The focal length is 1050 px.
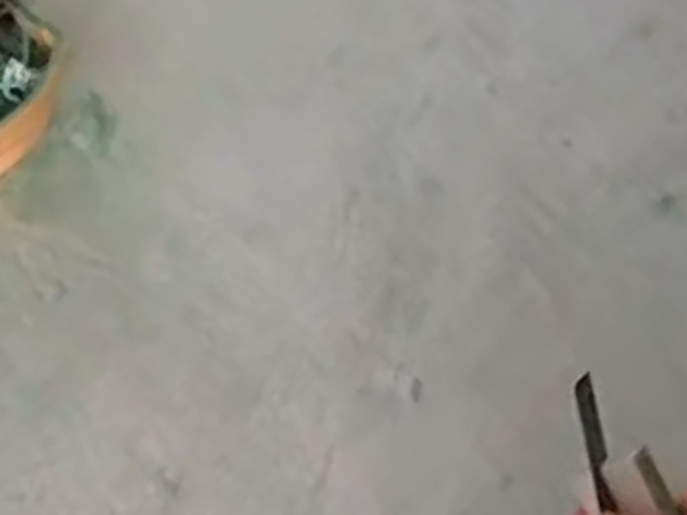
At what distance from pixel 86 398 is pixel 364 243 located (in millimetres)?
467

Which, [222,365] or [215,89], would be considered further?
[215,89]

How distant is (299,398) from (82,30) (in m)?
0.86

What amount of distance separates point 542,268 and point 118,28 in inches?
34.58

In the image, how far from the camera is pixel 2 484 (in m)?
1.44

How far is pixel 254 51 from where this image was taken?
69.71 inches

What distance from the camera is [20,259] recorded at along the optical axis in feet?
5.25

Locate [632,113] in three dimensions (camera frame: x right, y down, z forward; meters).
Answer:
(0.454, -0.230, 1.681)

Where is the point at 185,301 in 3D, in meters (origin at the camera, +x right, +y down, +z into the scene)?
(-0.243, 0.066, 1.601)

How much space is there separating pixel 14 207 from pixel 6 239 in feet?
0.18

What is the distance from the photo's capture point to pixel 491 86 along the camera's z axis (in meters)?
1.73

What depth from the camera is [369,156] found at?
166.3 centimetres

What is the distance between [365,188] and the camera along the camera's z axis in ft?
5.34

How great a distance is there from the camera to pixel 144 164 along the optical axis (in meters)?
1.71

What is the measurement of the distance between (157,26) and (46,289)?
1.837 ft

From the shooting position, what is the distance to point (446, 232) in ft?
5.33

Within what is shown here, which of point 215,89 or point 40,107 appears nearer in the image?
point 40,107

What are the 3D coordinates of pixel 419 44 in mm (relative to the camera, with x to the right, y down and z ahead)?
(126, -358, 1757)

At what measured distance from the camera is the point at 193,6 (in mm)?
1850

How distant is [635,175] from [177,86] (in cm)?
76.2
